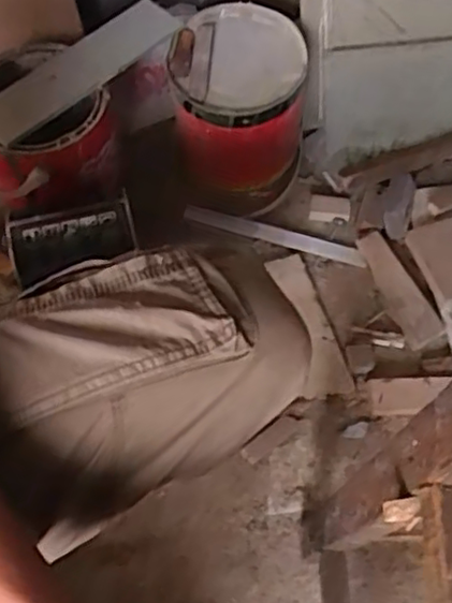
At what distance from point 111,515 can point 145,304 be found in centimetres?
13.8

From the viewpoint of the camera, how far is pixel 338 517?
0.46 metres

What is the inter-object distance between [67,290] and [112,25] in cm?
42.8

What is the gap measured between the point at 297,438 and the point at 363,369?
0.329ft

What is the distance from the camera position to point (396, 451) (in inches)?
13.37

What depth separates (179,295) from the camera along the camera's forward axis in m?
0.46

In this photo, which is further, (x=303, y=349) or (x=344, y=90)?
(x=344, y=90)

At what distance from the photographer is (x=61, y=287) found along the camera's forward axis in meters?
0.47

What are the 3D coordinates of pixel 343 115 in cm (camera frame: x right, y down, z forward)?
(14.3, -22.8, 83.8)

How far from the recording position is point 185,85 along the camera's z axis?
72.4 centimetres

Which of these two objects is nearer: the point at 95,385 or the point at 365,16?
the point at 95,385

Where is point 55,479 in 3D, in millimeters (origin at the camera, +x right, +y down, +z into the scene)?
(-102, 106, 425)

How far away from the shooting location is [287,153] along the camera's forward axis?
905mm

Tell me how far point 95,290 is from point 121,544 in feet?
1.07

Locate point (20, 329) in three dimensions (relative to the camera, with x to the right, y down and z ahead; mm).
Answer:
(-129, 17, 442)

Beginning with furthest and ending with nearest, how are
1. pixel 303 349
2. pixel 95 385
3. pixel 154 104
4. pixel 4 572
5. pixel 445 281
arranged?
pixel 154 104, pixel 445 281, pixel 303 349, pixel 95 385, pixel 4 572

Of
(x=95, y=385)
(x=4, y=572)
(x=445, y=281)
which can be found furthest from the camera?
(x=445, y=281)

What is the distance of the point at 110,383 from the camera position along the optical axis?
430 millimetres

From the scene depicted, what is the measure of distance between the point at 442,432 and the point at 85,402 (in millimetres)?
227

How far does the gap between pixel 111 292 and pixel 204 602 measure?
0.35 meters

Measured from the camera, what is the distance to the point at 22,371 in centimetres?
43.1

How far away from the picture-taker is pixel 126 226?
721 millimetres

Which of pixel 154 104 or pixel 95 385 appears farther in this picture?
pixel 154 104
